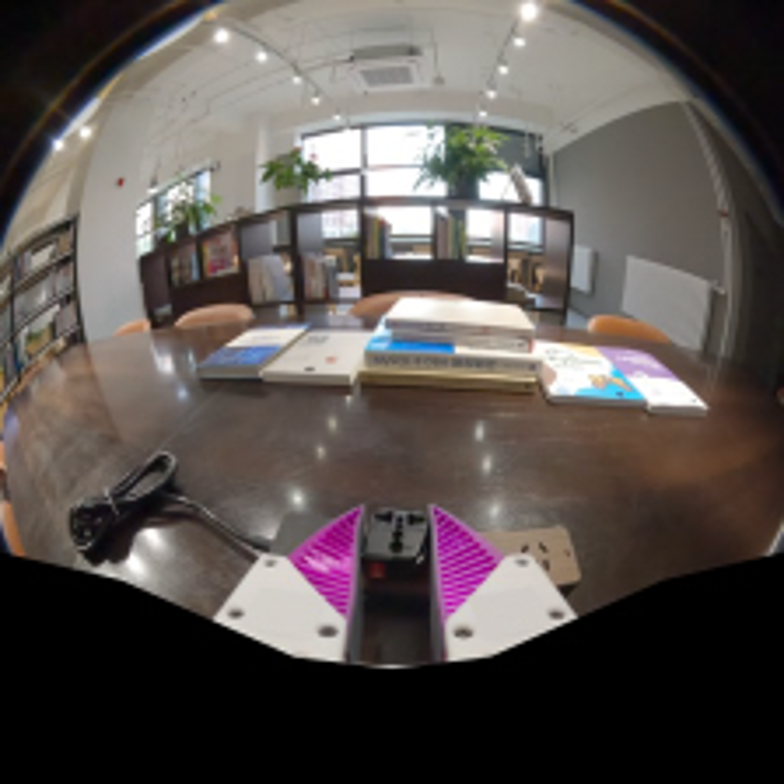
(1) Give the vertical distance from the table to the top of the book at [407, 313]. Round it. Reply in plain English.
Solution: Its top is 4 inches up.
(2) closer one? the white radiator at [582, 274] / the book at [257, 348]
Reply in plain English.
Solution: The book, it seems.
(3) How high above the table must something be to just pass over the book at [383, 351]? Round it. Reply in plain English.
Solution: Its top is 2 inches up.
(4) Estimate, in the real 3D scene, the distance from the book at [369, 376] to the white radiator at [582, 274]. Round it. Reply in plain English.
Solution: It's about 195 inches.
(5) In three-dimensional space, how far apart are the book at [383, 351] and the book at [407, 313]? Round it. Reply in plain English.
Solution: It's about 3 inches.
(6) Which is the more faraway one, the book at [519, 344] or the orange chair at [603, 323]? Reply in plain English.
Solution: Farther: the orange chair
